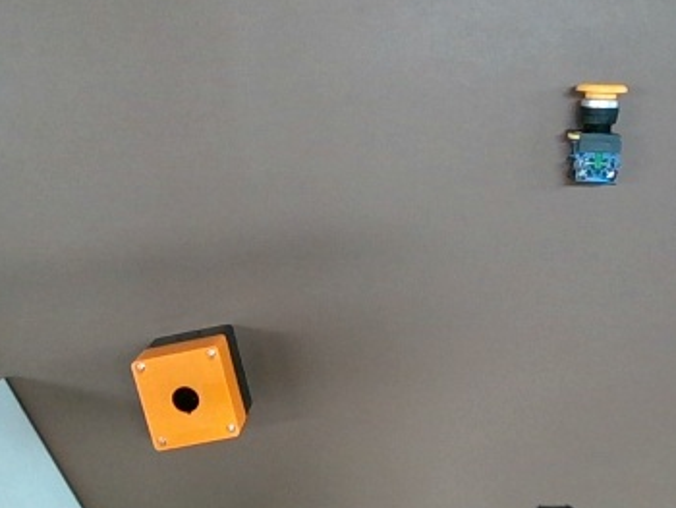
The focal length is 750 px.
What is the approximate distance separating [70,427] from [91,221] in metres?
0.189

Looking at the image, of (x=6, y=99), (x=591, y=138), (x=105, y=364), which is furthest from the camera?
(x=105, y=364)

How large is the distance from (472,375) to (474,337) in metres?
0.035

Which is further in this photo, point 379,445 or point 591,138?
point 379,445

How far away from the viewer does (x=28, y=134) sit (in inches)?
24.56

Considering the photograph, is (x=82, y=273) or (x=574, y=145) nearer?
(x=574, y=145)

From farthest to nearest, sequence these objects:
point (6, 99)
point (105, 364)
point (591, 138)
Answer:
point (105, 364), point (6, 99), point (591, 138)

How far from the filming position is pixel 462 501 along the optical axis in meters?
0.667

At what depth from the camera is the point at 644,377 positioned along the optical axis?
634 mm

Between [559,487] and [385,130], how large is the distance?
351 mm

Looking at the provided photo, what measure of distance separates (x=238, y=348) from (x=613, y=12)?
0.412 meters

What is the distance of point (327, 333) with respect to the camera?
64.3 cm

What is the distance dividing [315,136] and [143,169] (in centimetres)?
14.5

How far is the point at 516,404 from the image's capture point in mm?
646

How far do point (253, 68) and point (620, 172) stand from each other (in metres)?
0.310

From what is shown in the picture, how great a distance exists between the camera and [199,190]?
0.625 m

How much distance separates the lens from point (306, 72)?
60.0cm

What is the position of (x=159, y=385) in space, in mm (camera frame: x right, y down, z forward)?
(-140, 104, 595)

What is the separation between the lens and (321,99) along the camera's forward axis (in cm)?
60.4

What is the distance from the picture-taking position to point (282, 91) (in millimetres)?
605

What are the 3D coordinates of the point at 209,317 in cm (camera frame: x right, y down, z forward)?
(-11.0, 5.5, 64.6)

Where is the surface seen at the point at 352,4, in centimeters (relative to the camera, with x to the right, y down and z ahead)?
(1.2, -19.6, 58.8)
